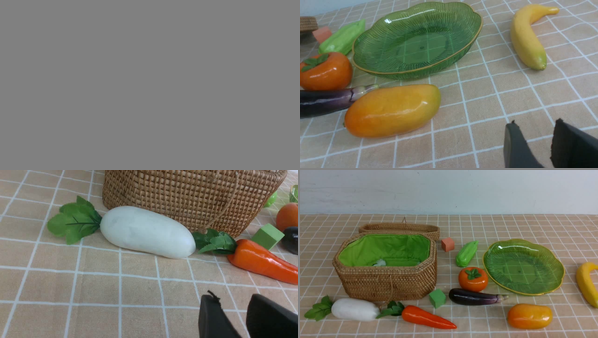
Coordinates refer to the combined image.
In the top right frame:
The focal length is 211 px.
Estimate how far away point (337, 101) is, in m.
0.326
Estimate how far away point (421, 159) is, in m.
0.251
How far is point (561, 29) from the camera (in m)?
0.387
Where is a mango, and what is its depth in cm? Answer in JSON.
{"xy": [392, 109], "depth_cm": 24.9}
